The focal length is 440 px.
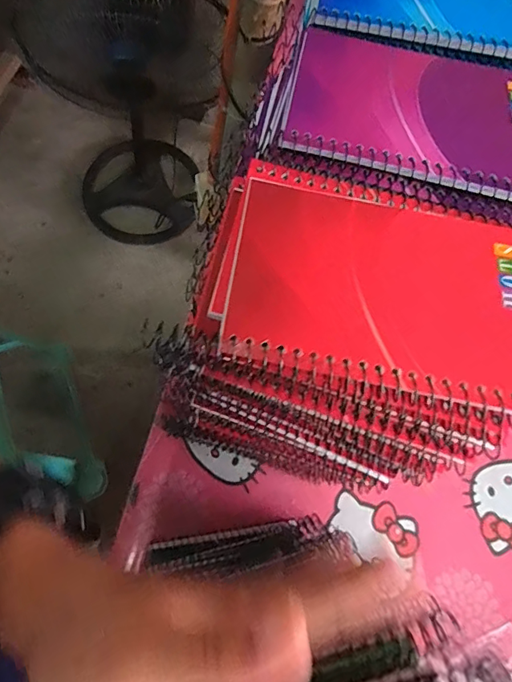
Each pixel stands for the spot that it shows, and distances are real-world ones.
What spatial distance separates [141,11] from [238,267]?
72.0 cm

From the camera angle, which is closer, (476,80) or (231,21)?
(476,80)

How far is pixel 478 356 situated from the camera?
0.191 m

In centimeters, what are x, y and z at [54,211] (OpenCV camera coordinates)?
(-67.0, -43.4, 132.7)

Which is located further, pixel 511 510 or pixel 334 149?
pixel 511 510

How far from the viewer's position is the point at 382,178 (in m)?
0.217

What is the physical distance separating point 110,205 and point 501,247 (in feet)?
4.396

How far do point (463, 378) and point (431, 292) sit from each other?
0.118 ft

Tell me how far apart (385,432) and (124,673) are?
0.140m

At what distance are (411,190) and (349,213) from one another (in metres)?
0.044

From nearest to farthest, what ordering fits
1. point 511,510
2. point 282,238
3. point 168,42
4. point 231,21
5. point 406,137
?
point 282,238 < point 406,137 < point 511,510 < point 231,21 < point 168,42

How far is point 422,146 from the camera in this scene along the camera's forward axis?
21.3 centimetres

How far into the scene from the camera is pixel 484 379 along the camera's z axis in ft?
0.620

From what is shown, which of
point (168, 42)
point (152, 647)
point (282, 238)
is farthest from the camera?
point (168, 42)

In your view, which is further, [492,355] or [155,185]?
[155,185]

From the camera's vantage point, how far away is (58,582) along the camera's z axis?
168mm

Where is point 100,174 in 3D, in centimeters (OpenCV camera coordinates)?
(-52.5, -56.5, 134.9)

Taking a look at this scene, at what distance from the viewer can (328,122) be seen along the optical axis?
0.208m

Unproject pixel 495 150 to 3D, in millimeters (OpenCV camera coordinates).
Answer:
(115, -95, 218)

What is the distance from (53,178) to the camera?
1359mm

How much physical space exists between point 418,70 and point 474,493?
0.387 m

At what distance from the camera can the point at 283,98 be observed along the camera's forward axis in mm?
215

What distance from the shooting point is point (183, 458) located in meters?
0.433
